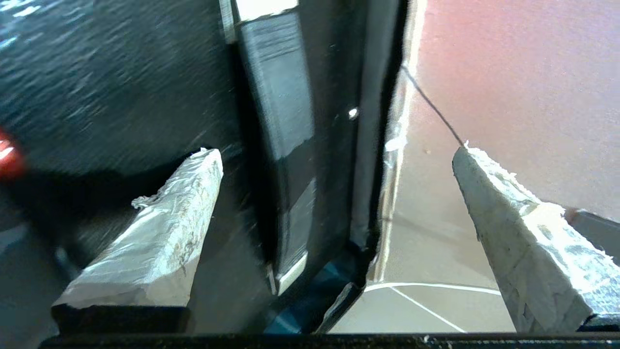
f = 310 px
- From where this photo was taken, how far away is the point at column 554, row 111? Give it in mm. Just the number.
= 357
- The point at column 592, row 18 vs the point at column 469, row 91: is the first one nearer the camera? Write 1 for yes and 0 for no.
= 1
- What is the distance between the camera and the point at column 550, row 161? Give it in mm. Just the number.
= 384
